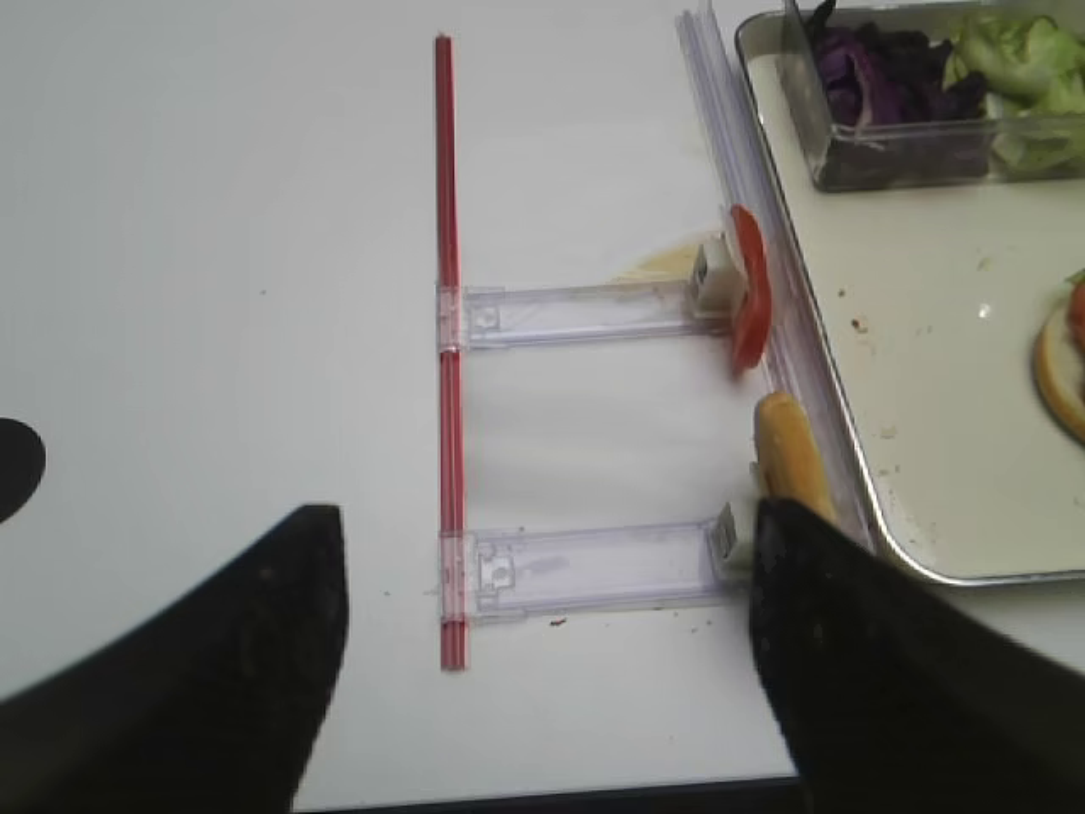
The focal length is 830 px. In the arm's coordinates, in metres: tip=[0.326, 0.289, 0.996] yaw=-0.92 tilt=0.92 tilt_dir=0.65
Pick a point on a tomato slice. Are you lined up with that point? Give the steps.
Tomato slice: at (755, 314)
Where the gripper would land, going straight down: (544, 762)
Gap right in the image ≈ 0.098 m
Gap up in the image ≈ 0.180 m
Image right, in the arm's axes = (cos(yaw), sin(yaw)) = (cos(-0.92), sin(-0.92)) = (0.606, -0.796)
Image up, in the arm's axes = (-sin(yaw), cos(yaw)) = (0.796, 0.606)
Move = gap right * image right + gap up * image up = 0.098 * (0.606, -0.796) + 0.180 * (0.796, 0.606) = (0.203, 0.031) m
New position = tip + move = (0.326, 0.289) + (0.203, 0.031) = (0.529, 0.320) m
Length of the move = sqrt(0.203^2 + 0.031^2) = 0.205 m
Lined up (within 0.02 m)? 0.205 >= 0.02, so no
